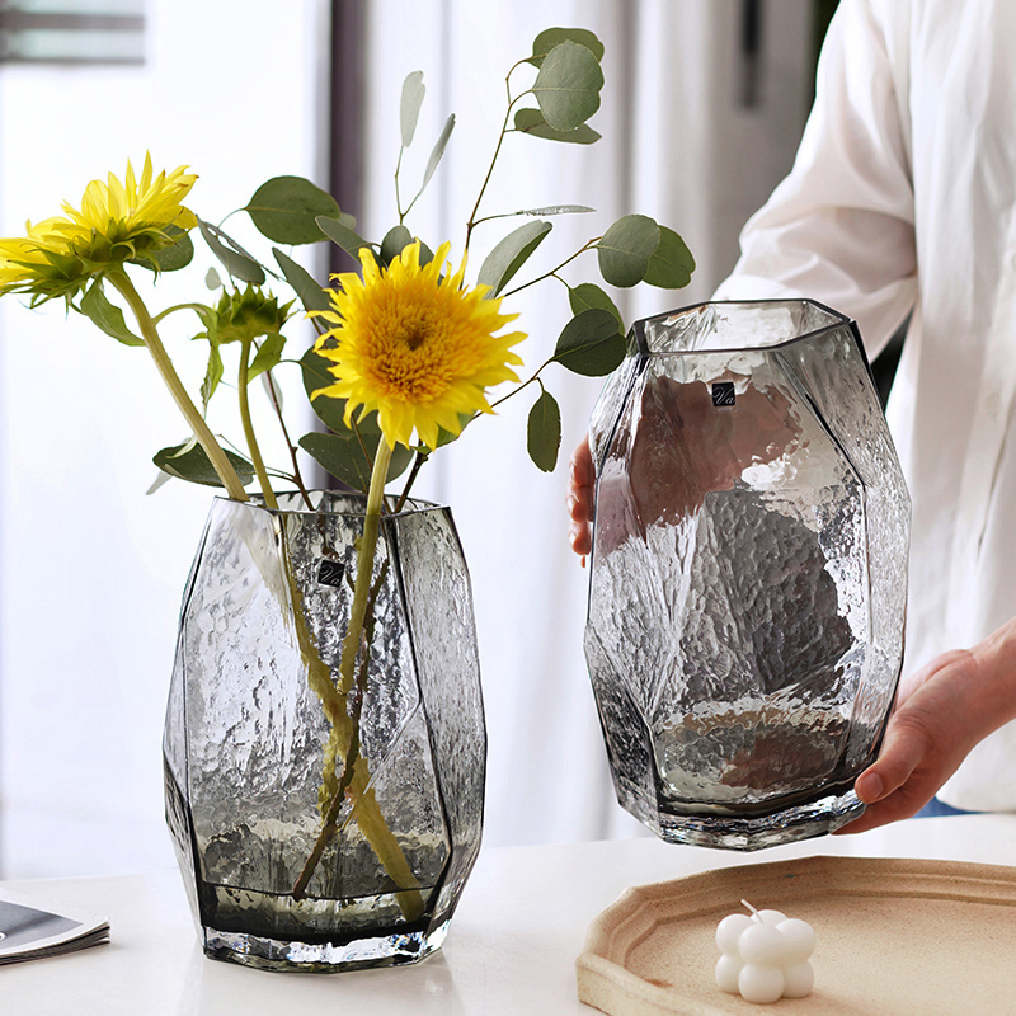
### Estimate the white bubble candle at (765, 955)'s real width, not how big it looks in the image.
0.045 m.

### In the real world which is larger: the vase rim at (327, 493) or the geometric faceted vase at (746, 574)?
The geometric faceted vase.

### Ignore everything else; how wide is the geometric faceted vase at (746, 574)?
0.155 m.

